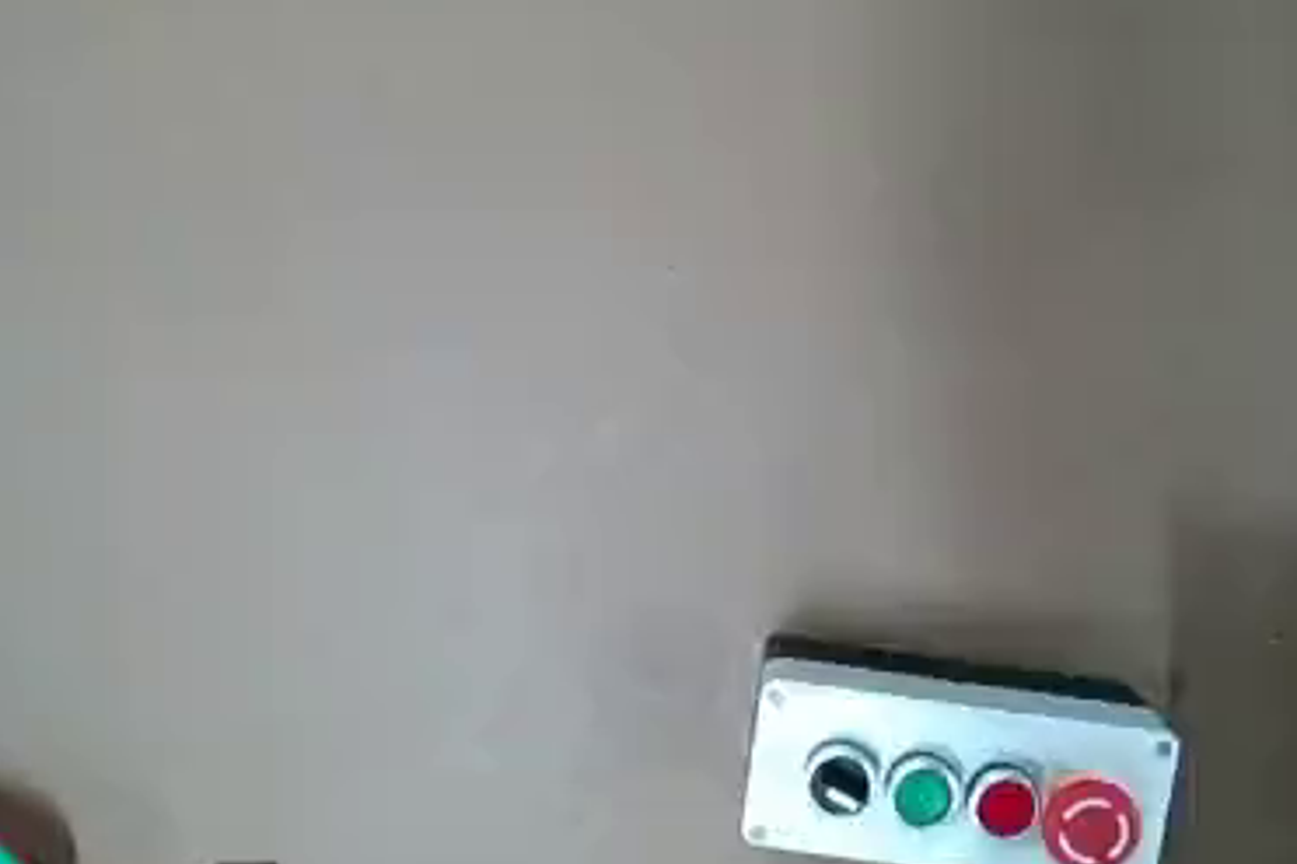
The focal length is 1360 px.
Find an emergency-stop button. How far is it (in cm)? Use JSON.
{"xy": [1088, 820], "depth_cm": 52.9}
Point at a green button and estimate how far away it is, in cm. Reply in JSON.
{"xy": [917, 799], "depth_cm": 53.9}
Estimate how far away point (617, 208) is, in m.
0.583
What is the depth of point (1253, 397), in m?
0.593
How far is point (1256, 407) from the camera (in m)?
0.593
